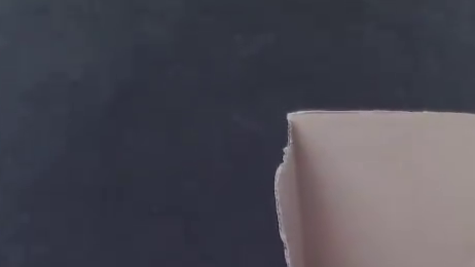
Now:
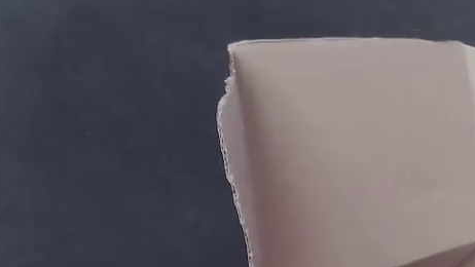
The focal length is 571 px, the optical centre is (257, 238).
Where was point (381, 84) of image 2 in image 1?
[430, 161]
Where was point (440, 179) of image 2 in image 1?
out of view
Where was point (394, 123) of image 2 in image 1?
[440, 199]
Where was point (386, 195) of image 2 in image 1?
out of view
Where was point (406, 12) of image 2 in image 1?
[460, 67]
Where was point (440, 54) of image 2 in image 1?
out of view
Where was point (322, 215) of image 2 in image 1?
out of view
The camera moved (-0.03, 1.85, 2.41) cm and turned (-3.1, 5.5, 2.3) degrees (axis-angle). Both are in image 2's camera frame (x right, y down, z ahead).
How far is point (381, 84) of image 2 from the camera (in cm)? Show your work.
In image 1: (430, 161)
Lens distortion: too large to triangulate
Depth: about 28.9 cm
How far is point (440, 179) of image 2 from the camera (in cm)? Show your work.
In image 1: out of view, so can't triangulate
Depth: about 30.9 cm
